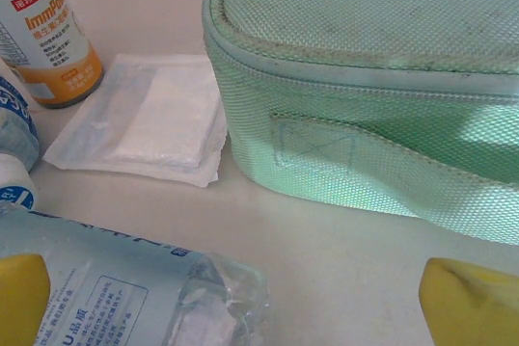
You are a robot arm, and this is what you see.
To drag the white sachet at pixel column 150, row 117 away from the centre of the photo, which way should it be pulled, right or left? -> Left
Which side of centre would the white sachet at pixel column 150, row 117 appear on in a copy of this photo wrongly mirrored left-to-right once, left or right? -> Right
